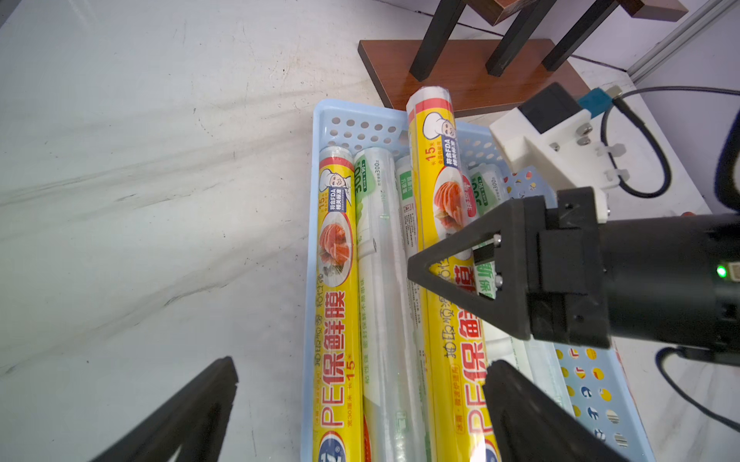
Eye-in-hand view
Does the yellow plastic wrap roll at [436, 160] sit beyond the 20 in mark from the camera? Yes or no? No
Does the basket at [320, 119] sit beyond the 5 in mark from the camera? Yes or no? Yes
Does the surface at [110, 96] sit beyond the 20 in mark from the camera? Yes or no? No
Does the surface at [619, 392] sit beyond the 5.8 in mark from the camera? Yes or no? Yes
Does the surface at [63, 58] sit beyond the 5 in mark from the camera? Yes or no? Yes
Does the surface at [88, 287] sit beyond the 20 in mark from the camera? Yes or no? No
